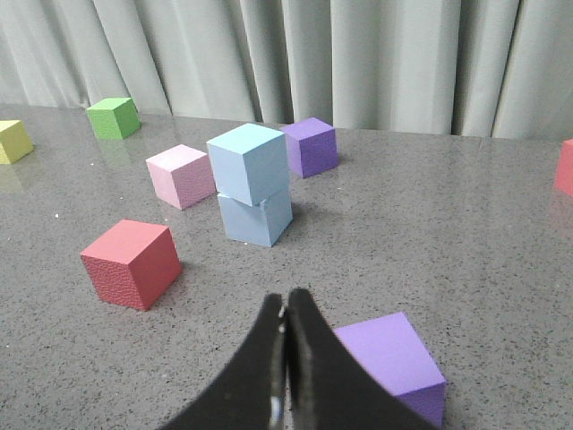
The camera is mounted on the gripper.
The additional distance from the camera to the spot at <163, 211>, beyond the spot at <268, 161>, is 14 cm.
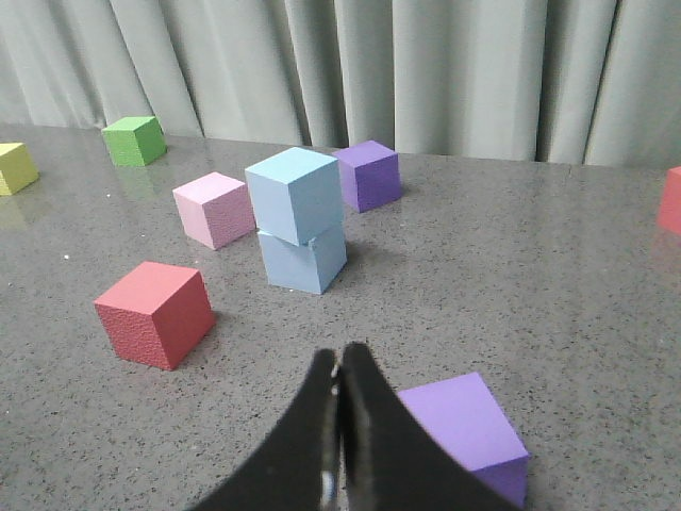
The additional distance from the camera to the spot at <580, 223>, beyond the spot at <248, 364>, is 12 cm.
